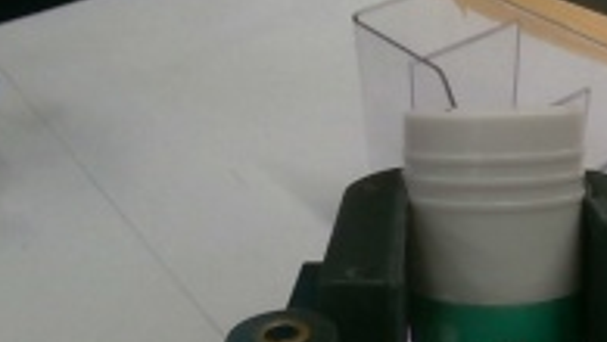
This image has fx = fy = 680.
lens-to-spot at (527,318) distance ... 3.3 inches
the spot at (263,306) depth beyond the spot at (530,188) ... 8.6 inches
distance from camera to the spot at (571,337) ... 3.4 inches
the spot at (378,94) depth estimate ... 11.5 inches
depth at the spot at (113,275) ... 13.2 inches
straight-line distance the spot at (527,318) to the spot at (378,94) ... 8.4 inches
